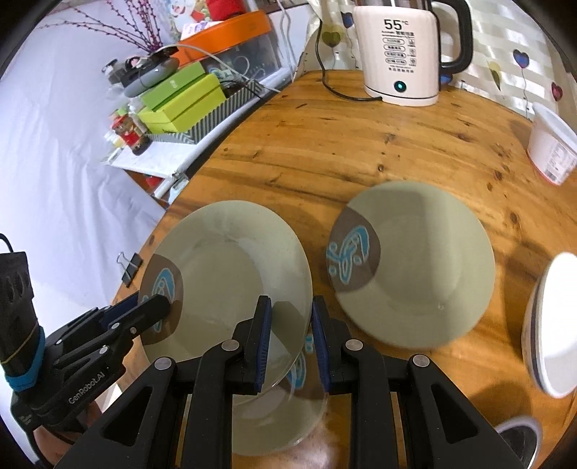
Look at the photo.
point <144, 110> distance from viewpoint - 438 mm
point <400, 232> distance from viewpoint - 175 mm
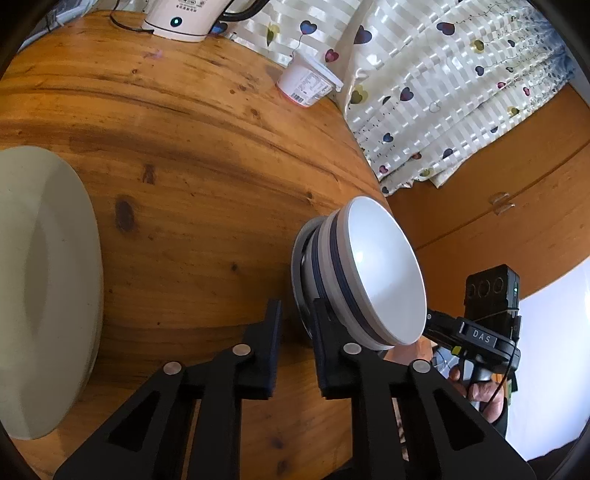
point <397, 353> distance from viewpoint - 250 mm
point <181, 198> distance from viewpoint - 148 mm
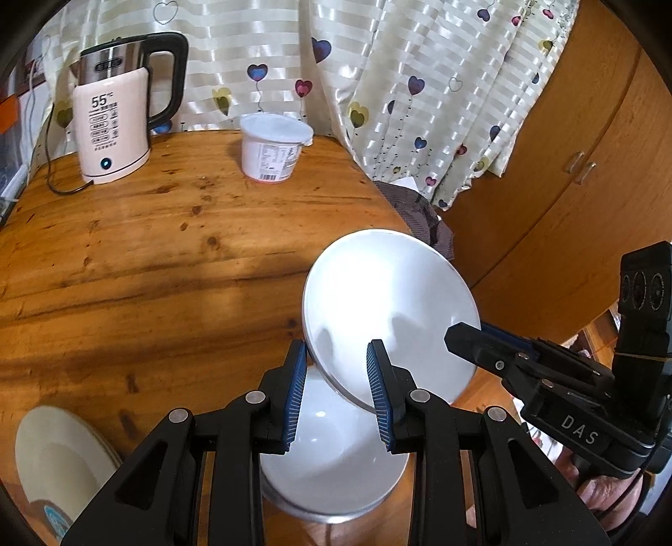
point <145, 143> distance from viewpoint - 309 mm
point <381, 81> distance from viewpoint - 484 mm
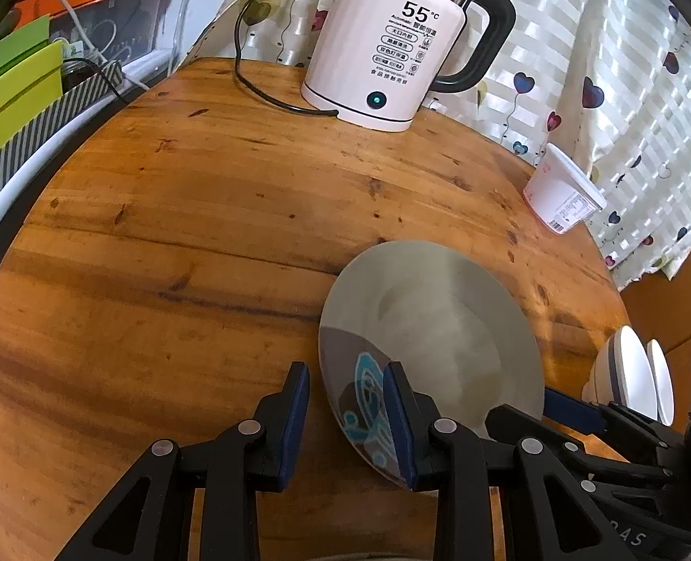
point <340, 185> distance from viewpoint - 215 mm
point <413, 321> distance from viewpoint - 155 mm
